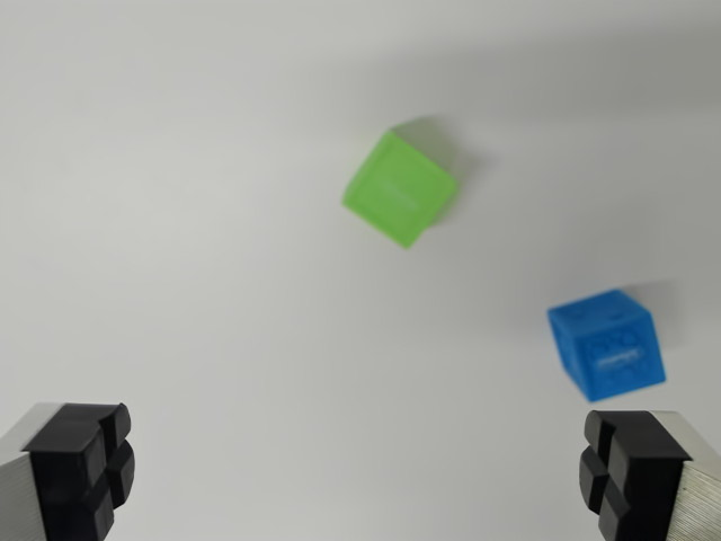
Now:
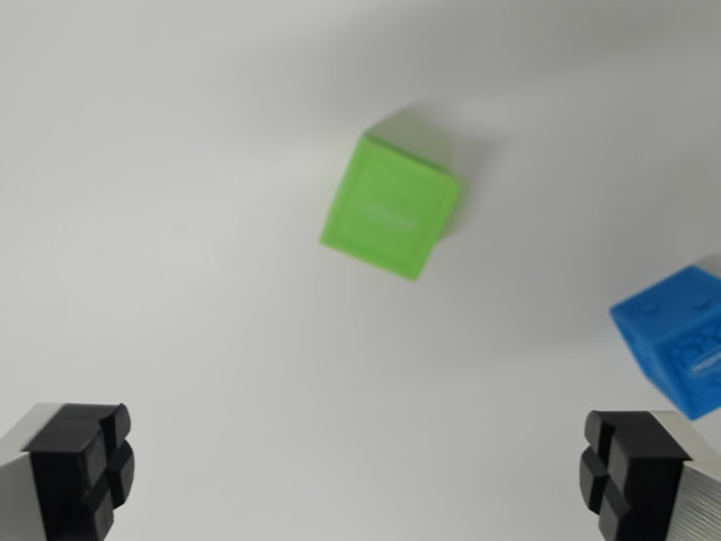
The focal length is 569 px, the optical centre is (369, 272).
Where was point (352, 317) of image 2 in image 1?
[346, 273]
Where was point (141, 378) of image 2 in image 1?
[162, 286]
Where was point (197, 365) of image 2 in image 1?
[211, 286]
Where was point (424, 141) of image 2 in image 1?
[434, 146]
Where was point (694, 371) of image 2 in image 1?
[600, 364]
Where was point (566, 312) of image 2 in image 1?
[514, 305]
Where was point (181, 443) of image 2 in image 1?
[181, 349]
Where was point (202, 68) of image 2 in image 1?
[275, 48]
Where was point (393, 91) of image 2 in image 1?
[419, 102]
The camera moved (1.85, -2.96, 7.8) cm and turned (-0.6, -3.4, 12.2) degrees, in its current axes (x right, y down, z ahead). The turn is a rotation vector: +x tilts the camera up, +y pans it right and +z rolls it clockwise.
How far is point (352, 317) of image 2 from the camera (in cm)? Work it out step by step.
Same point in image 1: (346, 273)
Lens distortion: small
With the camera's turn undone = (346, 273) rotated by (0.6, 3.4, -12.2) degrees = (380, 268)
Parallax in y = 268 - 317 = -49 px
Pixels from centre = 268 - 272 = -4 px
Depth = (focal length * move down - pixels from centre * move ahead) / parallax = (569 * (-2.96) - (-4) * 7.8) / (-49) = (-1684.24 - (-31.2)) / (-49) = -1653.04 / (-49) = 33.7 cm
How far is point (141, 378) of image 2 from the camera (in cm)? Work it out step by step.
Same point in image 1: (162, 286)
Lens distortion: small
With the camera's turn undone = (162, 286) rotated by (0.6, 3.4, -12.2) degrees = (206, 319)
Parallax in x = 206 - 141 = 65 px
Pixels from centre = 206 - 369 = -163 px
Depth = (focal length * move right - pixels from centre * move ahead) / parallax = (569 * 1.85 - (-163) * 7.8) / 65 = (1052.65 - (-1271.4)) / 65 = 2324.05 / 65 = 35.8 cm
